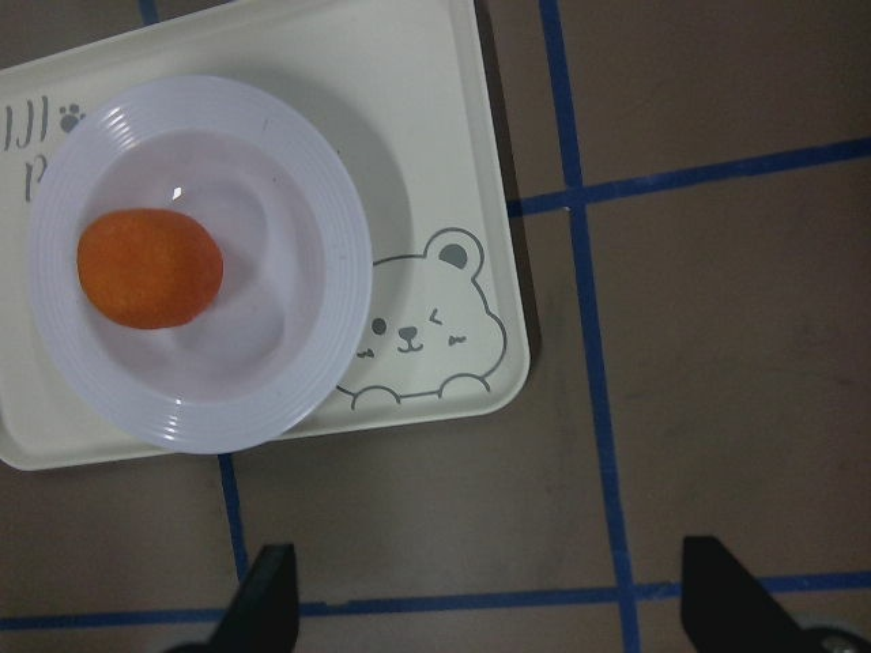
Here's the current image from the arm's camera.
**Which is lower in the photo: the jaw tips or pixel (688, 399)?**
the jaw tips

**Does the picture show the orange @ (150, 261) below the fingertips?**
no

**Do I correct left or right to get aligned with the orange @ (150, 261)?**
left

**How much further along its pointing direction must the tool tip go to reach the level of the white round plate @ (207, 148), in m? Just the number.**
0.230

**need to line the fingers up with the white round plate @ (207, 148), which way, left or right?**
left

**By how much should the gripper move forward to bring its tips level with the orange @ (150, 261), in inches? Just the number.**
7.2

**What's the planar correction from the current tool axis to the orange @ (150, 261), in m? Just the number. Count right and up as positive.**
[-0.165, 0.072]

